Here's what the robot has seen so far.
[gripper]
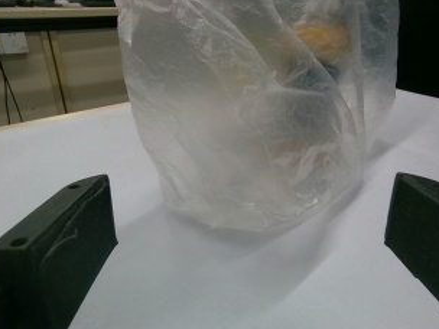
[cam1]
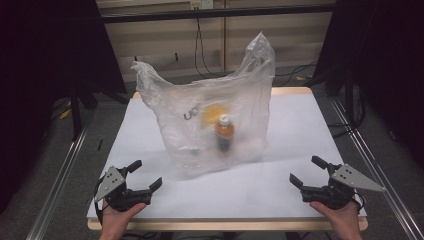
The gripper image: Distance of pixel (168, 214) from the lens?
0.259 meters
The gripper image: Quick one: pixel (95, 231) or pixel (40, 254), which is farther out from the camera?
pixel (95, 231)
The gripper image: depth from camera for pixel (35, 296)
0.061 meters
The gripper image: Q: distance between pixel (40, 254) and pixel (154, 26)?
0.142 meters
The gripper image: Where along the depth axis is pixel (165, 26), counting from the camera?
0.169 meters
